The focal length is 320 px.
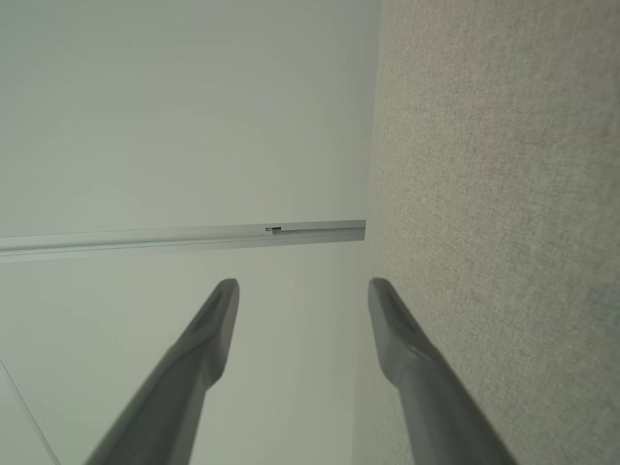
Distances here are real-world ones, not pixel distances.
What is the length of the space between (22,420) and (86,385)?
0.260 metres

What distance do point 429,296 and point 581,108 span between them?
0.140 metres

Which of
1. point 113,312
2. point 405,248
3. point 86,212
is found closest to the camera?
point 405,248

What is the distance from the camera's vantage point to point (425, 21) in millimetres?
236

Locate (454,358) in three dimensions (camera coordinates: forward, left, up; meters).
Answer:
(0.193, -0.089, -0.078)

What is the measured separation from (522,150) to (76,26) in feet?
2.386

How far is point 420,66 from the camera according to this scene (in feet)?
0.803

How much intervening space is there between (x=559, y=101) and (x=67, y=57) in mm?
746

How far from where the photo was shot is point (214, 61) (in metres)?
0.600

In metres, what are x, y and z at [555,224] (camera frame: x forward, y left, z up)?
(0.127, -0.097, 0.003)

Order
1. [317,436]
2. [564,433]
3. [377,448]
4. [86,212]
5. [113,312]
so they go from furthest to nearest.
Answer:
[317,436] > [113,312] > [86,212] > [377,448] > [564,433]

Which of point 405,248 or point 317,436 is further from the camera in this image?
point 317,436

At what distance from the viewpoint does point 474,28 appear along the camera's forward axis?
18.0cm

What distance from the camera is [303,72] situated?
2.039 ft

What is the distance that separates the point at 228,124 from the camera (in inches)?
25.24

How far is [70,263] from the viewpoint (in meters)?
0.712

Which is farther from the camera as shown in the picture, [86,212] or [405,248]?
[86,212]

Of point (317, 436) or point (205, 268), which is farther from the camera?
point (317, 436)

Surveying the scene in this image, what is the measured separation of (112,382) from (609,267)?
1057 millimetres

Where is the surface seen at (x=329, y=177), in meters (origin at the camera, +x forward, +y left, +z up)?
(0.699, -0.041, 0.118)

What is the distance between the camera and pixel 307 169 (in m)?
0.688

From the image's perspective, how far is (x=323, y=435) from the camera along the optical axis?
3.243ft

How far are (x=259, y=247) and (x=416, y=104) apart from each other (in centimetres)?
55.9
